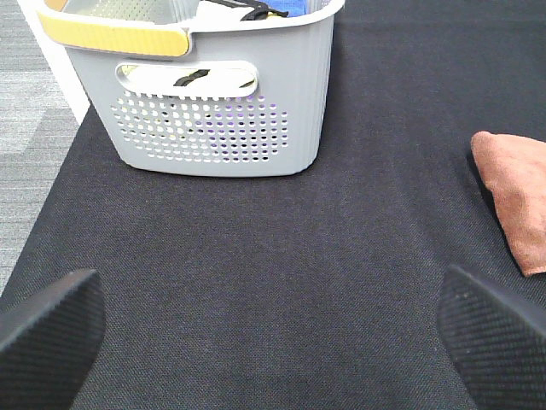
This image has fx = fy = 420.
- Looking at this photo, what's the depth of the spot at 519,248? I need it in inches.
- about 13.8 inches
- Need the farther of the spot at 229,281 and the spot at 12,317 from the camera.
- the spot at 229,281
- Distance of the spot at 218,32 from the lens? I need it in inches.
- about 11.5 inches
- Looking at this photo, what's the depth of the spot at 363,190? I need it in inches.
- about 16.3 inches
